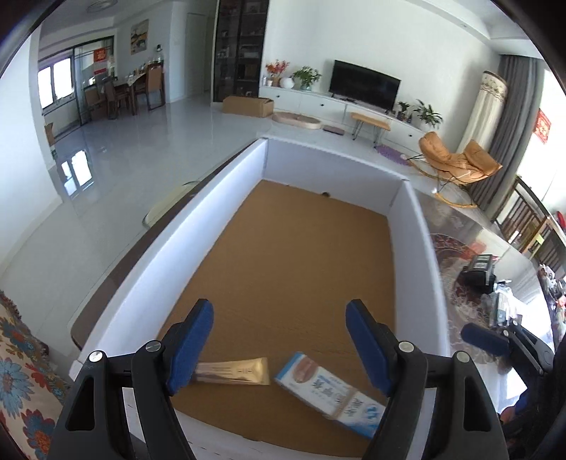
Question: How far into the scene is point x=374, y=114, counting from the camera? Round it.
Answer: Roughly 212 centimeters

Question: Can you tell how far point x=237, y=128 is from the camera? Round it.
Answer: Roughly 215 centimeters

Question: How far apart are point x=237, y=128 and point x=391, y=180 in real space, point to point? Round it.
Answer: Roughly 223 centimeters

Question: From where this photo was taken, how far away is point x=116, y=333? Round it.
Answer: Roughly 13 centimeters

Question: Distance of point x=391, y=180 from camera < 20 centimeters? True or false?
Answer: False

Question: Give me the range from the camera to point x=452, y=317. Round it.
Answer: Roughly 27 centimeters

